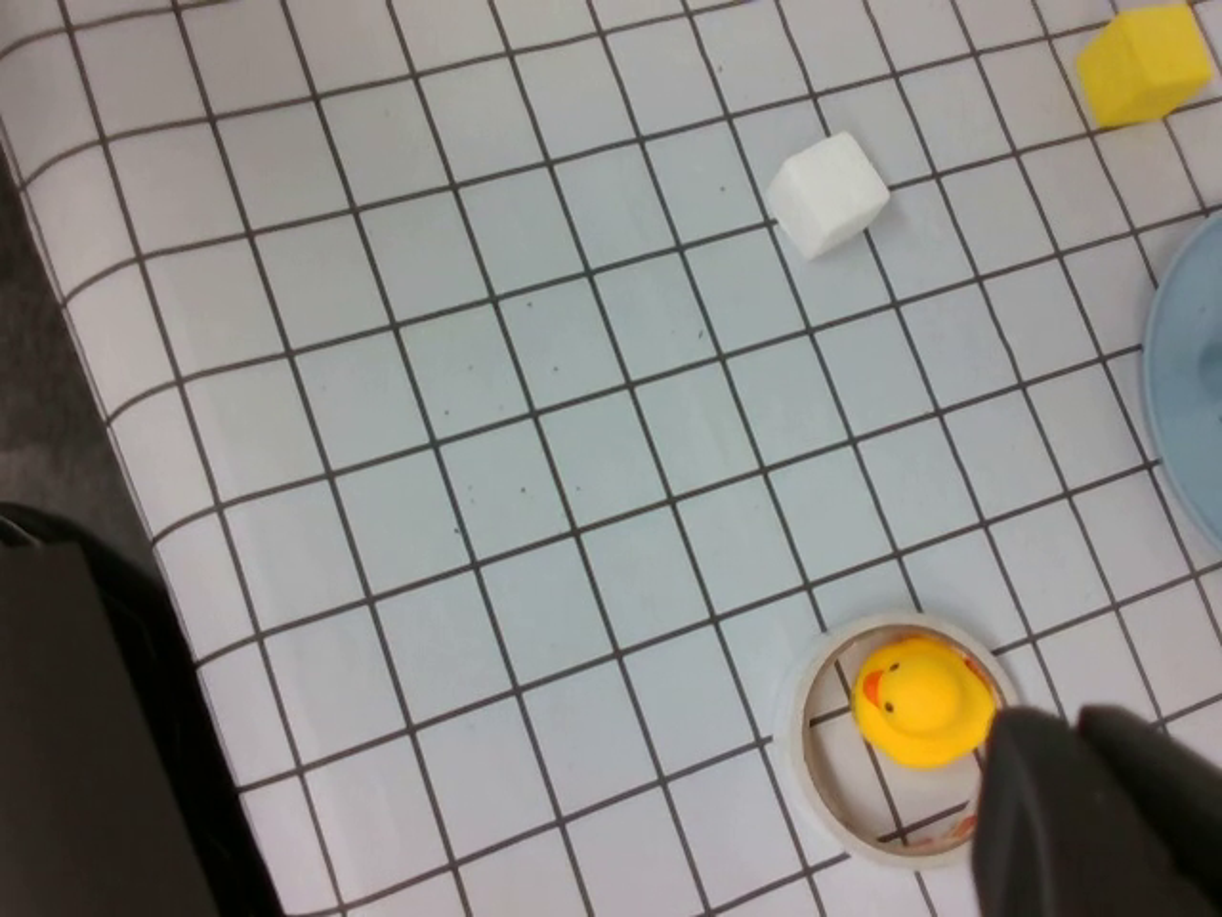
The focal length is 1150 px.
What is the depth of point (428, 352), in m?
0.444
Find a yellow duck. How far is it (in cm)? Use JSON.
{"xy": [921, 700], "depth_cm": 40.5}
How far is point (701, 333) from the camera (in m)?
0.465
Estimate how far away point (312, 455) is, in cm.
42.7
